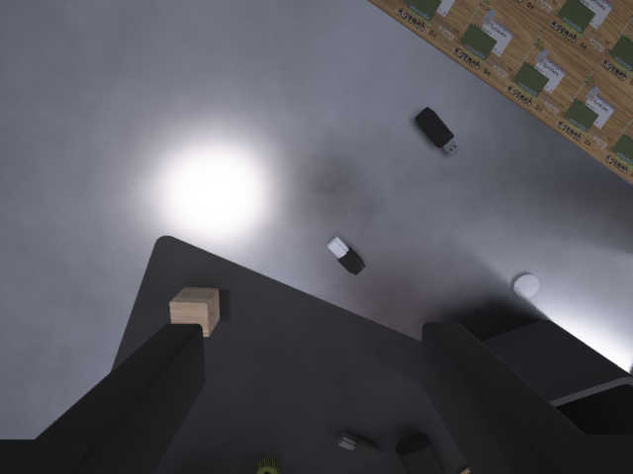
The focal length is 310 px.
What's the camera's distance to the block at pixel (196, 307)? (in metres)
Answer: 0.25
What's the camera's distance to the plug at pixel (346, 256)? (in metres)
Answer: 0.26
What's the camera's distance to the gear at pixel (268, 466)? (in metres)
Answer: 0.32
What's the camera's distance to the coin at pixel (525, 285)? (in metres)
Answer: 0.28
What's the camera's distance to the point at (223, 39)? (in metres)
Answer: 0.23
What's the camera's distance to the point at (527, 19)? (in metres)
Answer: 0.80
